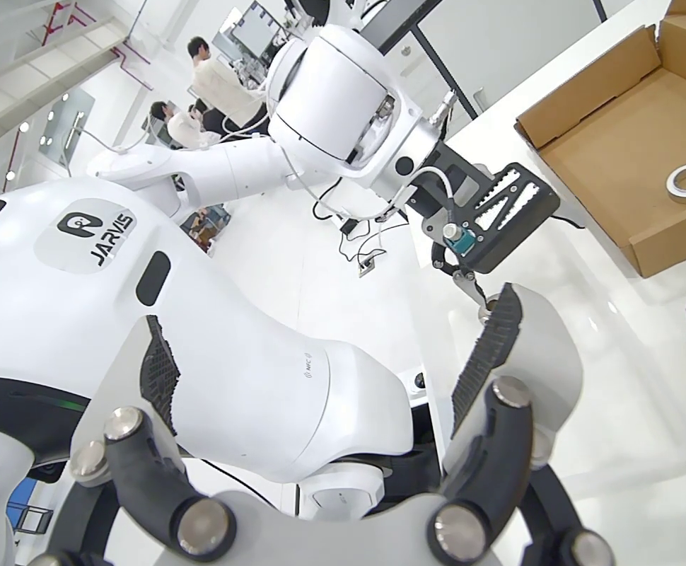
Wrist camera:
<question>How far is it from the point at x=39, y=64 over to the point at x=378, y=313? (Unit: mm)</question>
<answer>5922 mm.</answer>
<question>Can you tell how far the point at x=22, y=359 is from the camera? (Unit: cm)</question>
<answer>24.1 cm.</answer>
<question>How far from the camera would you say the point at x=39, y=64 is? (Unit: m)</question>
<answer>4.353 m.</answer>
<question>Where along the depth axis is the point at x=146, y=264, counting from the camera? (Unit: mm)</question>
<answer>331 mm.</answer>
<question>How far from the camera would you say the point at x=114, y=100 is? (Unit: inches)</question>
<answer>208.2 in.</answer>
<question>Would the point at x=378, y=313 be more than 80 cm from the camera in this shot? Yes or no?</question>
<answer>Yes.</answer>
